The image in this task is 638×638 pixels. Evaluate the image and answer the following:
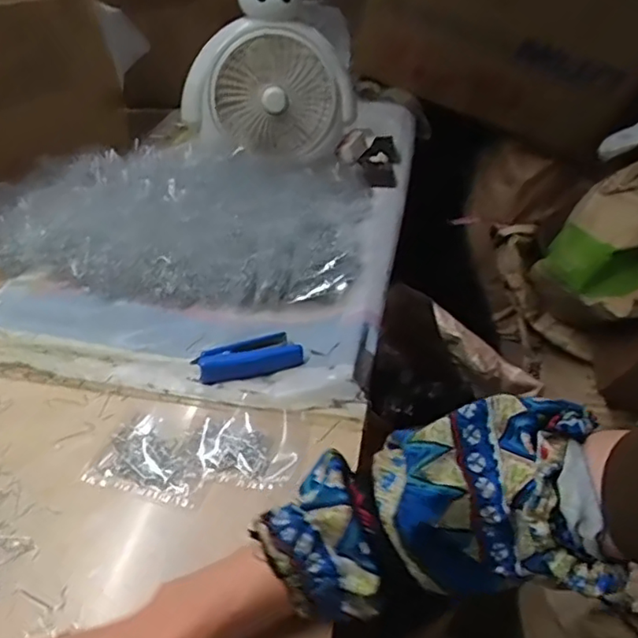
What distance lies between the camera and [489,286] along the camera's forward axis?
154.2 centimetres

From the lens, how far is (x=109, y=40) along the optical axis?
93.2 cm

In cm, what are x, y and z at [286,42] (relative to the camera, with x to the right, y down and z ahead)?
(-4.6, -39.1, 85.3)

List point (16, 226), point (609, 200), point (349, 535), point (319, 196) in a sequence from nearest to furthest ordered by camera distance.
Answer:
point (349, 535) < point (16, 226) < point (319, 196) < point (609, 200)

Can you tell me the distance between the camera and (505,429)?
0.349 meters

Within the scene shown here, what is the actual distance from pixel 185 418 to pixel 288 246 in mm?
244

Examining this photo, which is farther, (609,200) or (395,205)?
(609,200)

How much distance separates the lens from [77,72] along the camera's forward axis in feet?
2.729

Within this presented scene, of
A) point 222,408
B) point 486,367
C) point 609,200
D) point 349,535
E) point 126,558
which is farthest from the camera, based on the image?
point 609,200

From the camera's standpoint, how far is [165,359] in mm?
592

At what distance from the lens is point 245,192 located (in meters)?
0.758

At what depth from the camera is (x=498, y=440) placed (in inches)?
13.91

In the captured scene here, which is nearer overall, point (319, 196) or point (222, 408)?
point (222, 408)

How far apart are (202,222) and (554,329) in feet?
2.515

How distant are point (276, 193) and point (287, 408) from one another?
32.2 cm

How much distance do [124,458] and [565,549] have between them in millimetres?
331

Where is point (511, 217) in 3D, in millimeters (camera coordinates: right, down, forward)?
(486, -256, 1519)

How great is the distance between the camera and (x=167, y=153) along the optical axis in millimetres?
872

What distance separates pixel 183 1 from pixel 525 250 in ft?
2.729

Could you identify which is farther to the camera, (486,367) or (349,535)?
(486,367)

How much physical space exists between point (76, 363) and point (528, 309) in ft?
3.028

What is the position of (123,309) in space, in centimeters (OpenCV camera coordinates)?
(-21.3, -1.0, 65.3)

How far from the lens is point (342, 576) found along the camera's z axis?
1.117 feet
